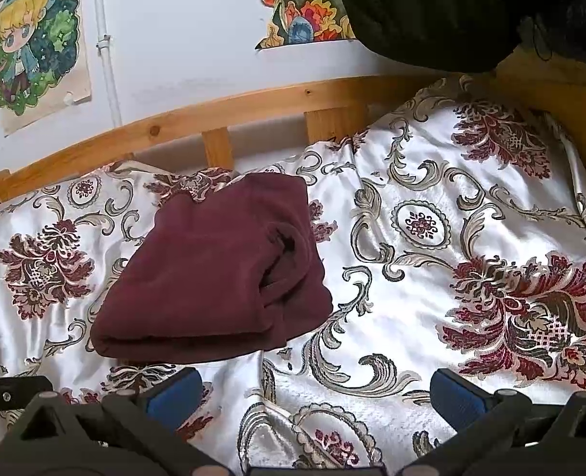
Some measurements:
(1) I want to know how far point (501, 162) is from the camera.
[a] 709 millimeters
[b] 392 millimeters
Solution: b
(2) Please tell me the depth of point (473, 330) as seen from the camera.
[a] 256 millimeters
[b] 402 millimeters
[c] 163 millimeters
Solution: a
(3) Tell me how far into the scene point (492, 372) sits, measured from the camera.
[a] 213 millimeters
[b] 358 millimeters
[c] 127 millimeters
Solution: a
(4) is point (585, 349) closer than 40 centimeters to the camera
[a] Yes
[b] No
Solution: a
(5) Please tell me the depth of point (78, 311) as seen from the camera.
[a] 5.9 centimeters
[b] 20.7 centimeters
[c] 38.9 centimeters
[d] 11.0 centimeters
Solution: c
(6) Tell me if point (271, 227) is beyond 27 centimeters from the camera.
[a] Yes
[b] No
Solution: a
